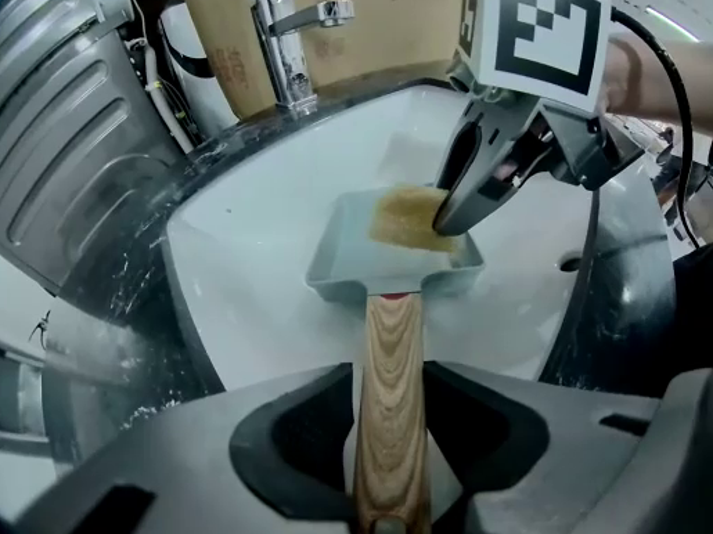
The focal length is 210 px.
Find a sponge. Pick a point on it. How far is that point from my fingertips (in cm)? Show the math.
Where the fingertips would meet: at (398, 358), depth: about 11.0 cm
Sponge: at (403, 216), depth: about 17.2 cm
Forward = object depth - fingertip depth = 17.2 - 11.0 = 6.2 cm
Right of the fingertips: about 0.8 cm
Down from the fingertips: about -9.2 cm
Total distance = sqrt(forward^2 + right^2 + down^2) = sqrt(6.2^2 + 0.8^2 + (-9.2)^2) = 11.1 cm
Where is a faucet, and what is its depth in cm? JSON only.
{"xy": [302, 96], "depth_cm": 22.8}
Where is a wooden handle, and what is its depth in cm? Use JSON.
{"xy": [391, 440], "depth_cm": 7.2}
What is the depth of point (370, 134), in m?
0.298
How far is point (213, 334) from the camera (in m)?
0.108
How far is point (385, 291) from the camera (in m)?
0.154
